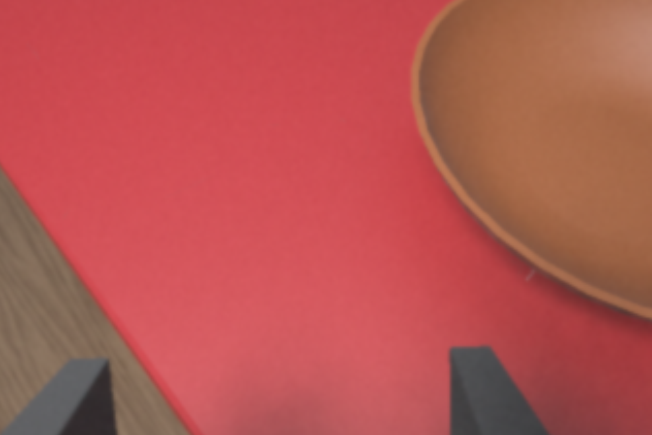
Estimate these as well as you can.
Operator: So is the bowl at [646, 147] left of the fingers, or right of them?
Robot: right
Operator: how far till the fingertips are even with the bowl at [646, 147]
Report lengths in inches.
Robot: 6.8
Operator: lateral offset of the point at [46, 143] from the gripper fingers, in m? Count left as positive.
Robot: 0.113
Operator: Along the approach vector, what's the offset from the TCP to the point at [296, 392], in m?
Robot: 0.091
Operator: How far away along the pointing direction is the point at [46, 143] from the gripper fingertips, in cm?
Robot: 16.6
